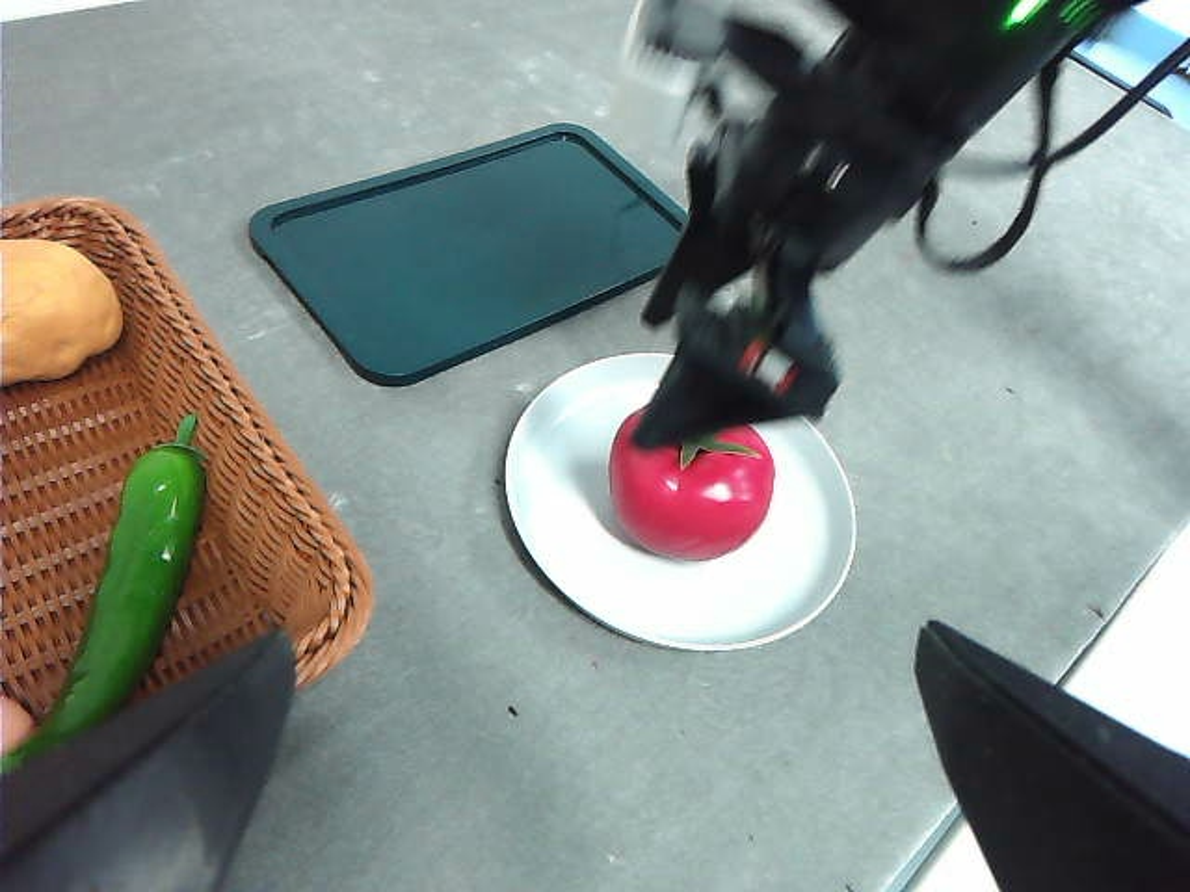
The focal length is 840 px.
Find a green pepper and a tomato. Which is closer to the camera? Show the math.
Green pepper: pixel (129, 577), depth ≈ 33.8 cm
Tomato: pixel (692, 491), depth ≈ 38.6 cm
Depths: 33.8 < 38.6
Answer: green pepper
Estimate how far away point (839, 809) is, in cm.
37.2
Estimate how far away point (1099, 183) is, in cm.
76.6
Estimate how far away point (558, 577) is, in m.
0.405
